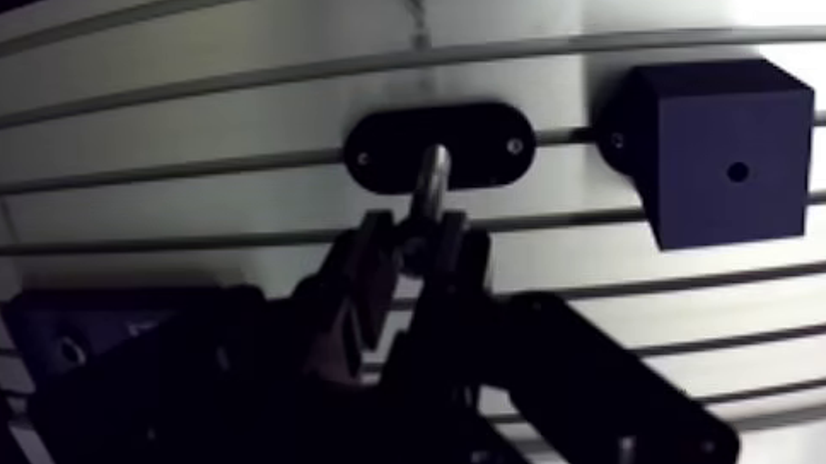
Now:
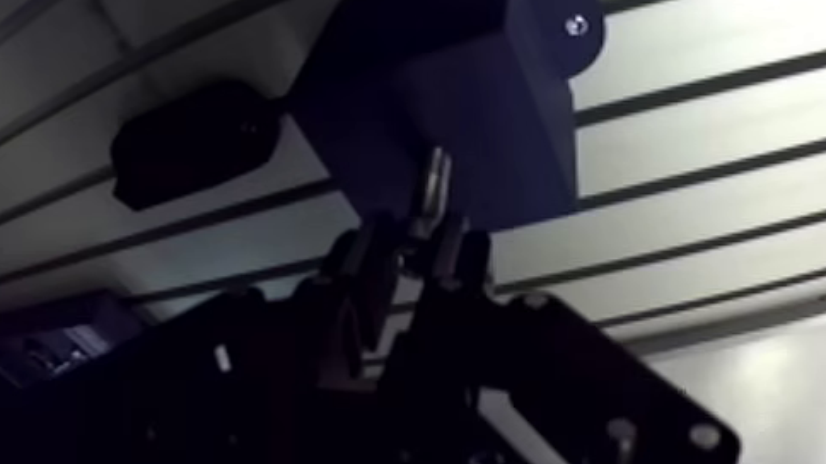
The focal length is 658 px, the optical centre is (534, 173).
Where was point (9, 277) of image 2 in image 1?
[86, 248]
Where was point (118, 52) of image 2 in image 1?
[411, 45]
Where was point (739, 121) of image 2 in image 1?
out of view
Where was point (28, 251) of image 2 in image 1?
[143, 221]
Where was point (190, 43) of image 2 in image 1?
[487, 61]
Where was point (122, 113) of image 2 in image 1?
[376, 102]
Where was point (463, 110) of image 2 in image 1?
[766, 139]
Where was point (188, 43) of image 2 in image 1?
[485, 60]
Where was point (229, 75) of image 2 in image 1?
[508, 99]
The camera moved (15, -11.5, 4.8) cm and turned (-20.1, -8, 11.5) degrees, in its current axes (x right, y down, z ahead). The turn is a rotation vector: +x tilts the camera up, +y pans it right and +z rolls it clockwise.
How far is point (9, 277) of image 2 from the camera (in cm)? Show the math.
In image 1: (86, 248)
Lens distortion: too large to triangulate
Depth ≈ 38.8 cm
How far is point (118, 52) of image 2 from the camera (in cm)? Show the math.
In image 1: (411, 45)
Lens distortion: too large to triangulate
Depth ≈ 25.6 cm
